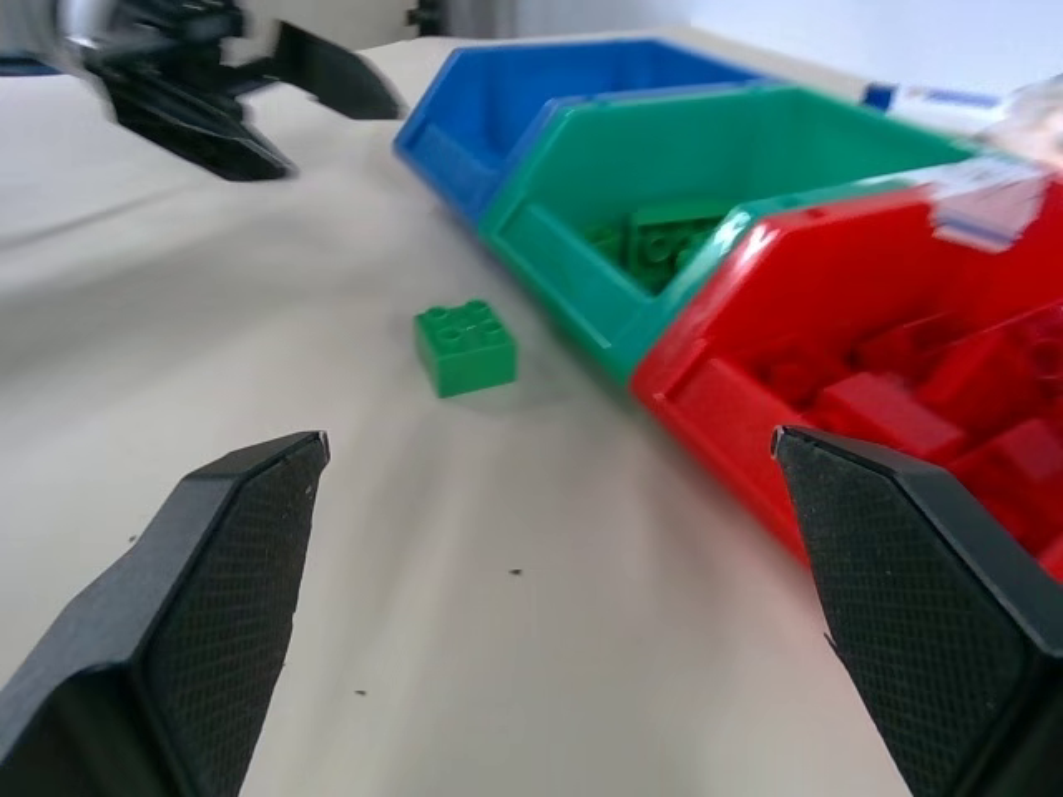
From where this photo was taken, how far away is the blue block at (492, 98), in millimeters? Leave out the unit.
389
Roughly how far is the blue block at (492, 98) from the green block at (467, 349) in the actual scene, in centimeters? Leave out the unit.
21.4
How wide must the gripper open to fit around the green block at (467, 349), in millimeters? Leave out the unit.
37
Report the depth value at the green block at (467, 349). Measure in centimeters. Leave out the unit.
24.6
